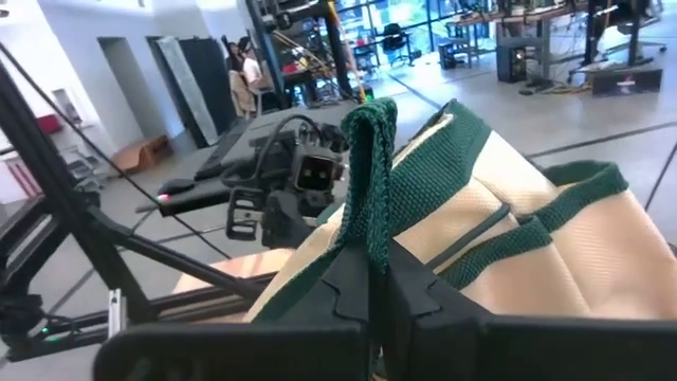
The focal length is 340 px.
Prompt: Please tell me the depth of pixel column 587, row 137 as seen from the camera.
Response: ~2.74 m

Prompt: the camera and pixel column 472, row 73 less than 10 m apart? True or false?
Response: True

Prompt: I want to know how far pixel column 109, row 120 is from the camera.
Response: ~5.24 m

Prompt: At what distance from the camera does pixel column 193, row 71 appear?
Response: ~5.29 m

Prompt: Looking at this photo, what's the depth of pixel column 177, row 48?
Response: ~5.13 m

